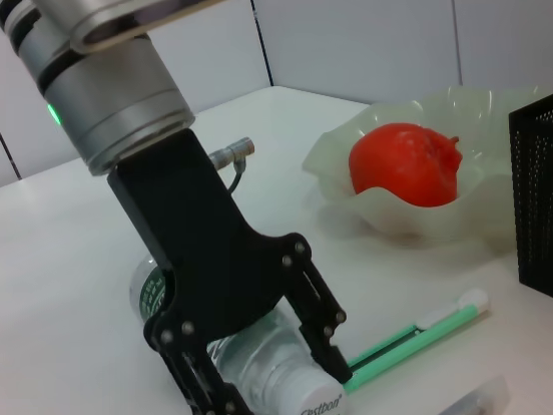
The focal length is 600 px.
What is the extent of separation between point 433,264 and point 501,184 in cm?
7.3

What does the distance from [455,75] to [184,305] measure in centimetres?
45.8

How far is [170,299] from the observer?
26.5cm

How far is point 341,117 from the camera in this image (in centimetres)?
74.5

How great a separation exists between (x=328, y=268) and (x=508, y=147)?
200 millimetres

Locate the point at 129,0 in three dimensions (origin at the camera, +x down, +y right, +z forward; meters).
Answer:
(-0.073, -0.052, 0.215)

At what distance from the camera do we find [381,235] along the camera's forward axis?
466 millimetres

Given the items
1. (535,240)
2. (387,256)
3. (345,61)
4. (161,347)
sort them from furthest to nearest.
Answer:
(345,61), (387,256), (535,240), (161,347)

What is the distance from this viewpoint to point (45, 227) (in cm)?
64.3

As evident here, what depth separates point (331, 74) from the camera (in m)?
0.813

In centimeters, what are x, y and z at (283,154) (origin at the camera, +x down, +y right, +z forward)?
(-5.9, 0.7, 67.6)

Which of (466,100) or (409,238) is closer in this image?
(409,238)

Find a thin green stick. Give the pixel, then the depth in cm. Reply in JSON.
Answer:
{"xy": [413, 340], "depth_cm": 33.7}

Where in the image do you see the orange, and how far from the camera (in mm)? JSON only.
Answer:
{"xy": [405, 164], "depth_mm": 436}

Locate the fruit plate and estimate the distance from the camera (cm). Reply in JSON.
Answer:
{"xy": [504, 218], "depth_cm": 40.5}

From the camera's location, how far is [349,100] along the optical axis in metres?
0.797

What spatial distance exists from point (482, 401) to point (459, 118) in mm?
314

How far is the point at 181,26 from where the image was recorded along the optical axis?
2.859 feet

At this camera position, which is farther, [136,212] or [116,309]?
[116,309]

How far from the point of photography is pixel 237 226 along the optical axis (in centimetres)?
27.2
